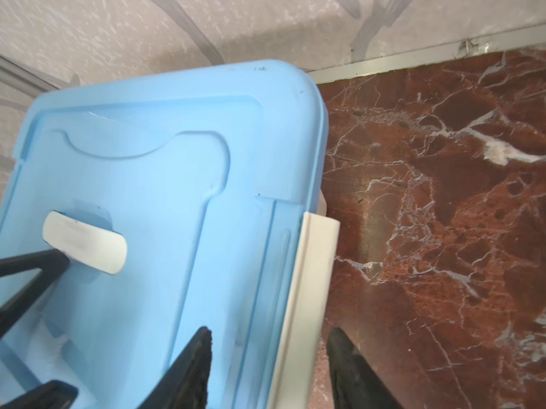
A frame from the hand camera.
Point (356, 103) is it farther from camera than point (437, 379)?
yes

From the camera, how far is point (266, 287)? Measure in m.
Roughly 0.103 metres.

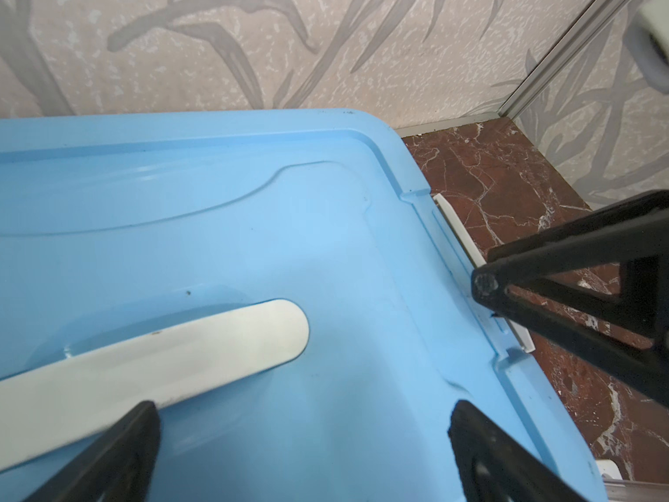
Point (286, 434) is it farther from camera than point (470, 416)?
yes

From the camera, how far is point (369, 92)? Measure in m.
Roughly 0.450 metres.

